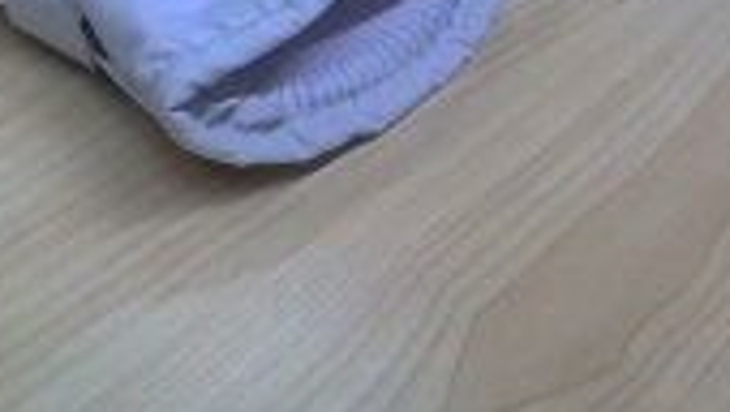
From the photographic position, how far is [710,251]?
7.47 inches

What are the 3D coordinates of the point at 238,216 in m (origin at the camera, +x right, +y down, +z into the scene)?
(-0.025, 0.002, 0.180)

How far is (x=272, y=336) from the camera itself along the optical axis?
0.160m

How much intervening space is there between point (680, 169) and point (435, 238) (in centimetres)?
5.9

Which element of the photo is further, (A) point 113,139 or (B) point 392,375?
(A) point 113,139

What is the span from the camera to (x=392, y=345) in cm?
16.3

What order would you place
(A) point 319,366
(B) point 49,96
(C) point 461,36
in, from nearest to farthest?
1. (A) point 319,366
2. (B) point 49,96
3. (C) point 461,36

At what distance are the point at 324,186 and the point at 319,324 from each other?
36mm

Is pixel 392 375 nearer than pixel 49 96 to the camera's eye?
Yes

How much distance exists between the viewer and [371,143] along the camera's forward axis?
0.662 ft

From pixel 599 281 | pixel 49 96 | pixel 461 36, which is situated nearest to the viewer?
pixel 599 281

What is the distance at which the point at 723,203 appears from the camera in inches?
7.91

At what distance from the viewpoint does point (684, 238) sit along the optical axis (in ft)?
0.629

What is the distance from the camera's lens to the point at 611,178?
0.203 metres

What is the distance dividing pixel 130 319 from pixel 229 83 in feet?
0.159

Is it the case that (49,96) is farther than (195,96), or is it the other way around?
(49,96)

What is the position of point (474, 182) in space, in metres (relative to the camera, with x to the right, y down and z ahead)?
(0.022, -0.005, 0.196)

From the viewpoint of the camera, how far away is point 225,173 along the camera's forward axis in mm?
189

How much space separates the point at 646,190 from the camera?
0.201 metres

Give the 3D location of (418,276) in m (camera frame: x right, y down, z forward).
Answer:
(0.009, 0.013, 0.175)

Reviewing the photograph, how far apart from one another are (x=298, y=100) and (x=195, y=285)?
43 millimetres

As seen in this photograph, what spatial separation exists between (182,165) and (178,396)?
0.057 m

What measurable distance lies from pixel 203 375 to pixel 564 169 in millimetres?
91
